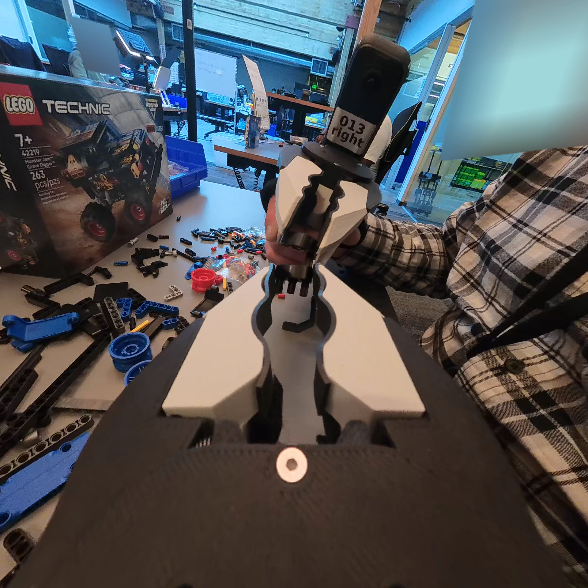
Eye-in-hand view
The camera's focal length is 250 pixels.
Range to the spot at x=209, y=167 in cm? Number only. 359.8
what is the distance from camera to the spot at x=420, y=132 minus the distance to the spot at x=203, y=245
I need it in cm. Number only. 343.4
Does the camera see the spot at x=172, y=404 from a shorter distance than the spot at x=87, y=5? Yes.
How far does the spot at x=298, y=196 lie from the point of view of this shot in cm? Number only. 15.2
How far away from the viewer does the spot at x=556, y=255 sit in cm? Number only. 19.7
